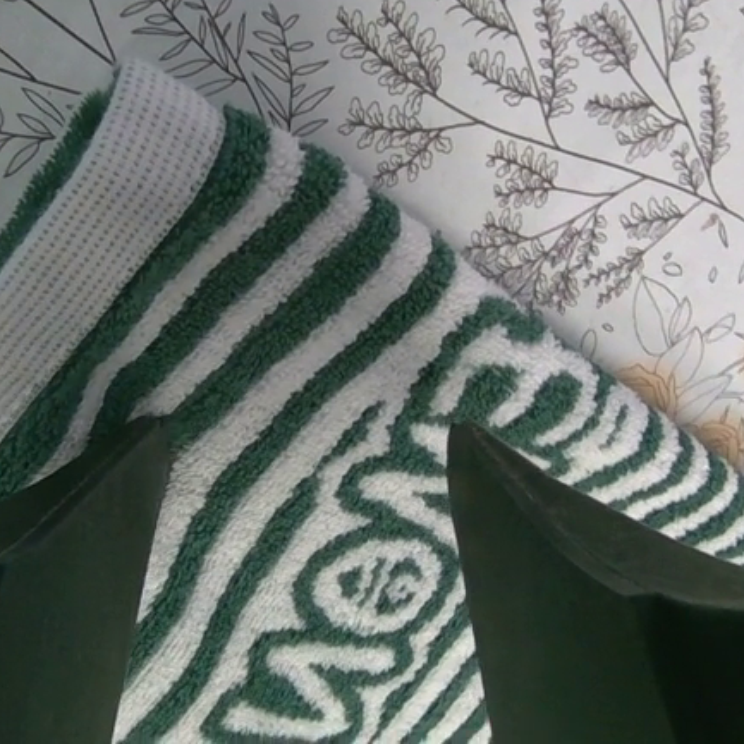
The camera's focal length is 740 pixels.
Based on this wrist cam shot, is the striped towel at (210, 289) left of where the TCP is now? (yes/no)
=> Yes.
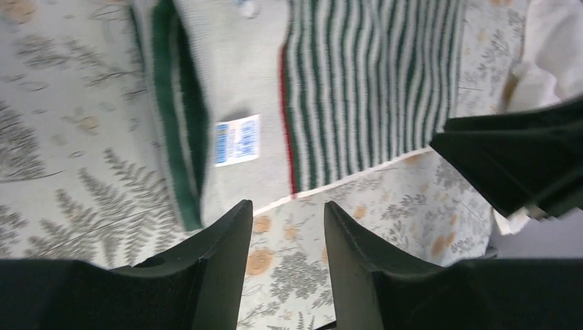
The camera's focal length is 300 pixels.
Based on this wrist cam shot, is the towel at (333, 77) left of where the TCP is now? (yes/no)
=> No.
